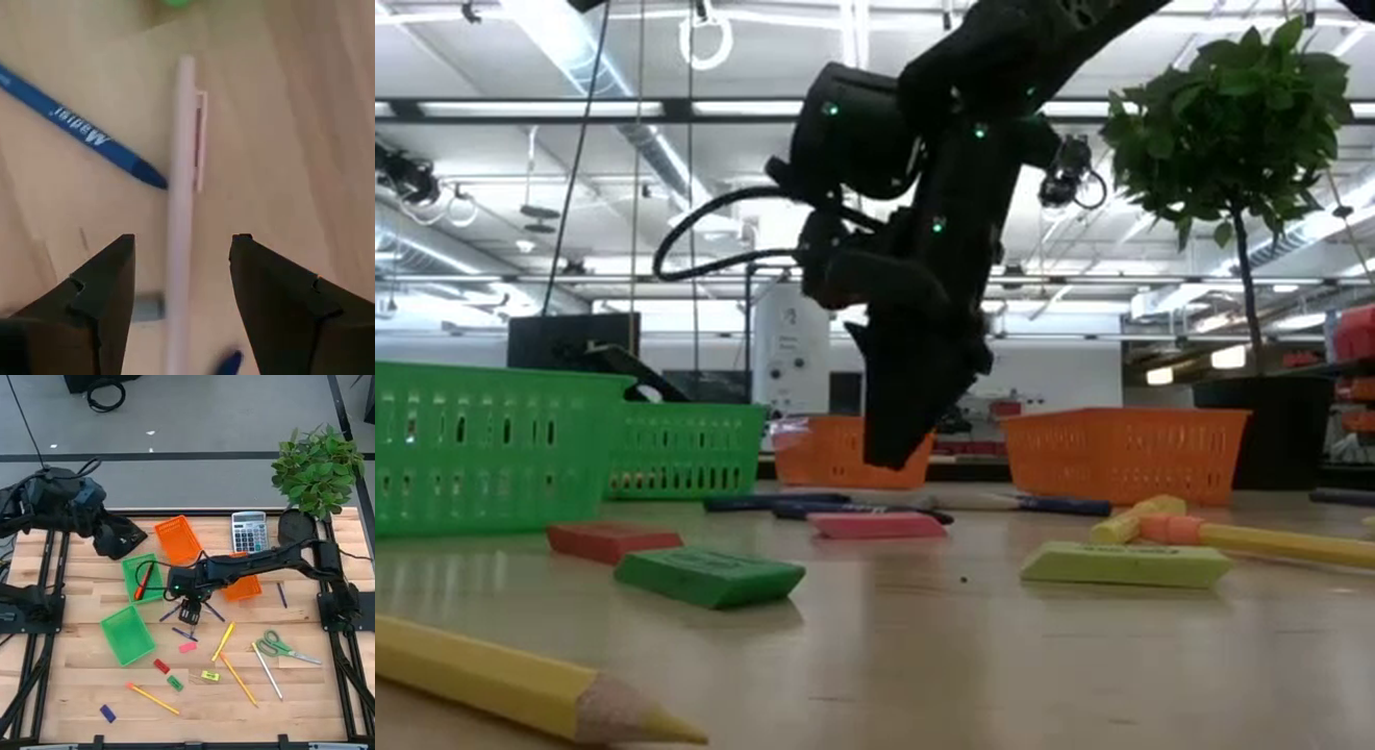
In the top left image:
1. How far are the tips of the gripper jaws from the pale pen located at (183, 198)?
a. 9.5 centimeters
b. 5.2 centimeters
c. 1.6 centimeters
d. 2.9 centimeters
d
